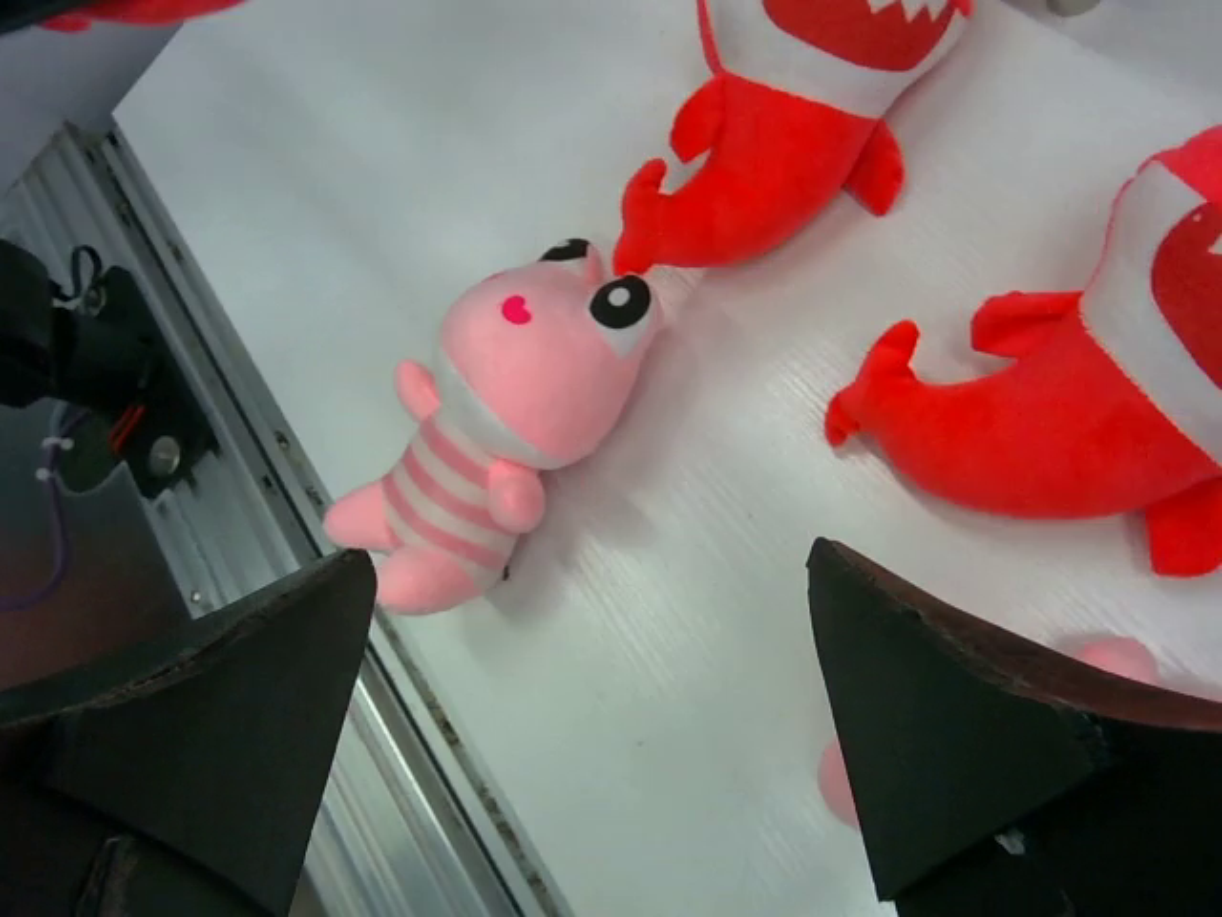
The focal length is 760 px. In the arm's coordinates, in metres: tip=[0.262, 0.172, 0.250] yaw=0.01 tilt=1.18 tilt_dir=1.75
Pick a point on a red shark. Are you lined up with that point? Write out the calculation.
Red shark: pixel (1100, 421)
Where the gripper would land, going straight down: (787, 623)
Error right in the image ≈ 0.125 m
Error up in the image ≈ 0.061 m
Image right, in the arm's axes = (cos(yaw), sin(yaw)) = (cos(0.01), sin(0.01)) = (1.000, 0.010)
Image up, in the arm's axes = (-sin(yaw), cos(yaw)) = (-0.010, 1.000)
Move = error right × image right + error up × image up = 0.125 × (1.000, 0.010) + 0.061 × (-0.010, 1.000) = (0.124, 0.062) m
Goal = tip + move = (0.262, 0.172) + (0.124, 0.062) = (0.386, 0.234) m
Length of the move = √(0.124² + 0.062²) = 0.139 m
Lined up (within 0.02 m)? 0.139 ≥ 0.02, so no
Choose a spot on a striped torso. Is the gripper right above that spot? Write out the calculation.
Striped torso: pixel (434, 488)
Where the gripper would land, going straight down: (787, 623)
Error right in the image ≈ -0.152 m
Error up in the image ≈ 0.066 m
Image right, in the arm's axes = (cos(yaw), sin(yaw)) = (cos(0.01), sin(0.01)) = (1.000, 0.010)
Image up, in the arm's axes = (-sin(yaw), cos(yaw)) = (-0.010, 1.000)
Move = error right × image right + error up × image up = -0.152 × (1.000, 0.010) + 0.066 × (-0.010, 1.000) = (-0.153, 0.064) m
Goal = tip + move = (0.262, 0.172) + (-0.153, 0.064) = (0.109, 0.236) m
Length of the move = √((-0.153)² + 0.064²) = 0.166 m
Lined up (within 0.02 m)? 0.166 ≥ 0.02, so no
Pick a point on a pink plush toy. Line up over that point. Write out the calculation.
Pink plush toy: pixel (545, 342)
Where the gripper would land, going straight down: (787, 623)
Error right in the image ≈ -0.083 m
Error up in the image ≈ 0.119 m
Image right, in the arm's axes = (cos(yaw), sin(yaw)) = (cos(0.01), sin(0.01)) = (1.000, 0.010)
Image up, in the arm's axes = (-sin(yaw), cos(yaw)) = (-0.010, 1.000)
Move = error right × image right + error up × image up = -0.083 × (1.000, 0.010) + 0.119 × (-0.010, 1.000) = (-0.084, 0.118) m
Goal = tip + move = (0.262, 0.172) + (-0.084, 0.118) = (0.178, 0.290) m
Length of the move = √((-0.084)² + 0.118²) = 0.145 m
Lined up already (within 0.02 m)? 0.145 ≥ 0.02, so no
